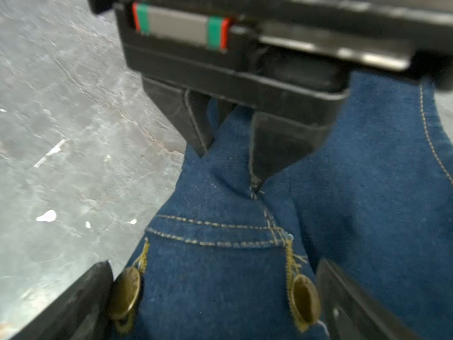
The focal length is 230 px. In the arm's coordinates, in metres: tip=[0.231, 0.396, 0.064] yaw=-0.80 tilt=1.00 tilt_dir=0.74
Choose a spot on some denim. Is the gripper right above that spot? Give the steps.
Denim: at (383, 203)
Going straight down, the gripper lands at: (215, 274)
Gap right in the image: about 0.119 m
Gap up in the image: about 0.045 m
Image right, in the arm's axes = (cos(yaw), sin(yaw)) = (cos(-0.80), sin(-0.80)) = (0.697, -0.717)
Image up, in the arm's axes = (-sin(yaw), cos(yaw)) = (0.717, 0.697)
Move = gap right * image right + gap up * image up = 0.119 * (0.697, -0.717) + 0.045 * (0.717, 0.697) = (0.115, -0.054) m
New position = tip + move = (0.231, 0.396) + (0.115, -0.054) = (0.346, 0.342) m
Length of the move = sqrt(0.115^2 + (-0.054)^2) = 0.127 m
Lined up (within 0.02 m)? 0.127 >= 0.02, so no
